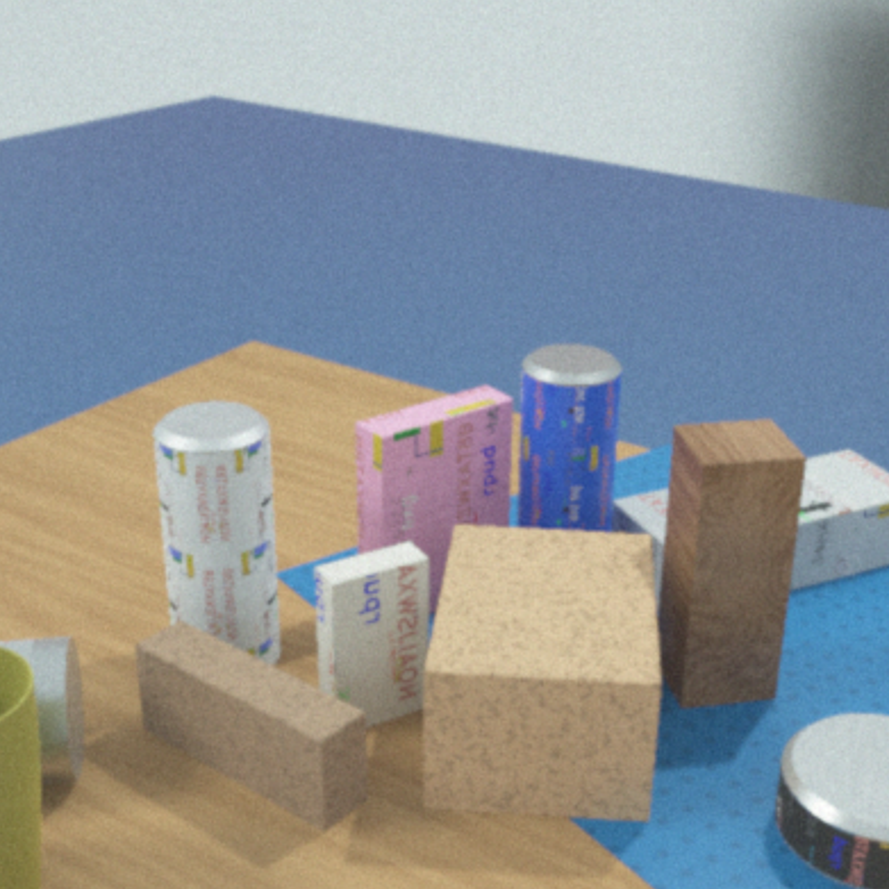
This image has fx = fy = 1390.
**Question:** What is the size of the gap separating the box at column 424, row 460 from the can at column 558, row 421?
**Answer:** 0.6 centimeters

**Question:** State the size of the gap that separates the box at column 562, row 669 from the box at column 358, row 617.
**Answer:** 0.7 centimeters

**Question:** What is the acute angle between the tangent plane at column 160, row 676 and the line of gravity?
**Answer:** 0 deg

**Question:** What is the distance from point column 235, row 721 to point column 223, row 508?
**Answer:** 10.0 centimeters

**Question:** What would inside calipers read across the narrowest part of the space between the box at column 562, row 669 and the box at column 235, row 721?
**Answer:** 2.6 centimeters

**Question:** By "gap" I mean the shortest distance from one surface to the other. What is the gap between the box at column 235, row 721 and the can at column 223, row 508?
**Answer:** 1.4 centimeters

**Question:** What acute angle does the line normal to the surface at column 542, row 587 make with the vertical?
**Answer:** 0 deg

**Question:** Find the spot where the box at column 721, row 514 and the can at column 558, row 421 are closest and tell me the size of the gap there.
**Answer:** 6.8 centimeters

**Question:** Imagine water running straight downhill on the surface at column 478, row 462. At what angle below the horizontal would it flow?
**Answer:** 90 deg

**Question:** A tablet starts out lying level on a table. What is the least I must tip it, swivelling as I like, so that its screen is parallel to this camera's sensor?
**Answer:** 65 deg

